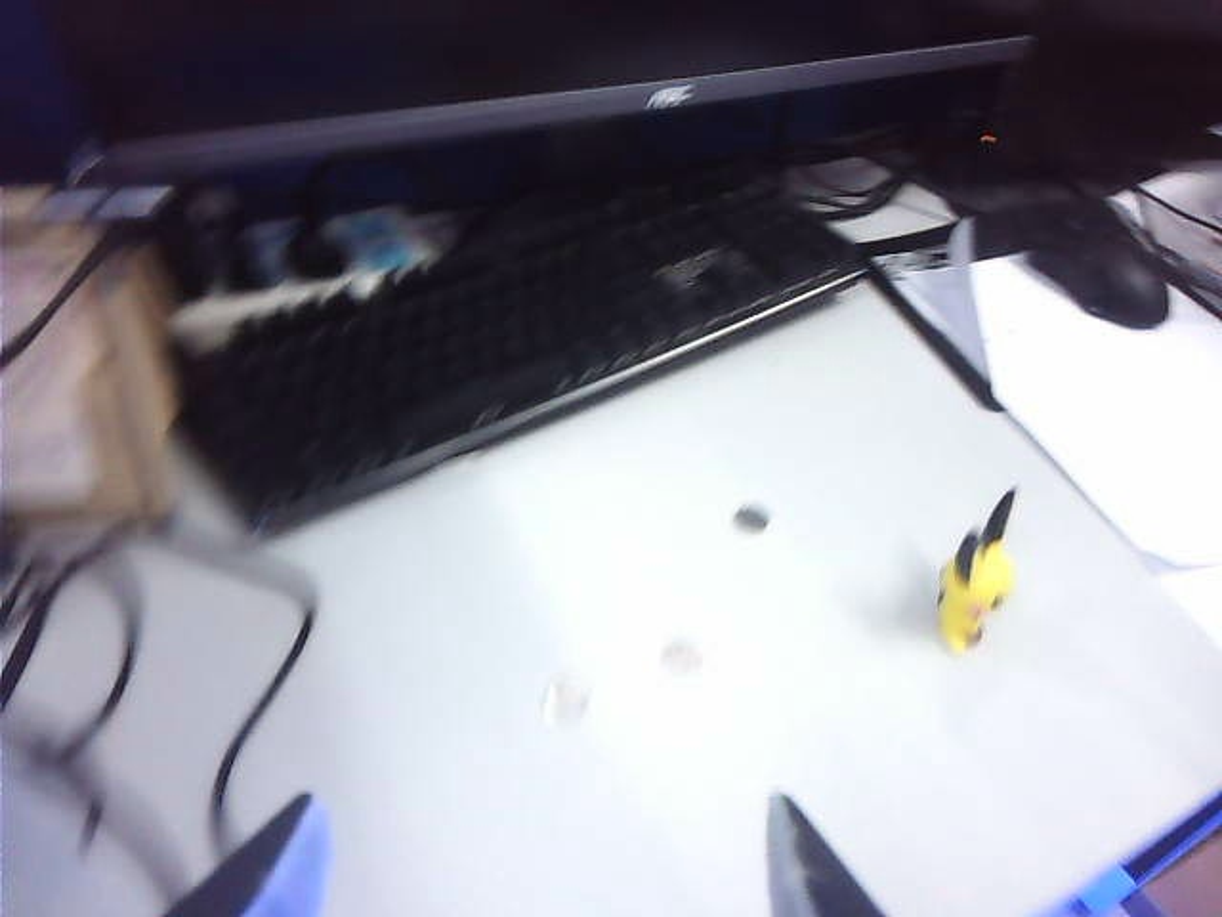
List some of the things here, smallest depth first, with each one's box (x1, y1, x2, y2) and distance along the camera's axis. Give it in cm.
1. yellow pikachu figurine: [938, 489, 1016, 653]; 38.5 cm
2. black computer monitor: [48, 0, 1031, 180]; 39.3 cm
3. cardboard box: [0, 189, 178, 523]; 39.5 cm
4. black keyboard: [181, 181, 861, 529]; 45.0 cm
5. white paper sheet: [972, 258, 1222, 565]; 55.2 cm
6. black computer mouse: [1027, 237, 1169, 329]; 62.6 cm
7. black computer monitor: [999, 0, 1222, 185]; 70.4 cm

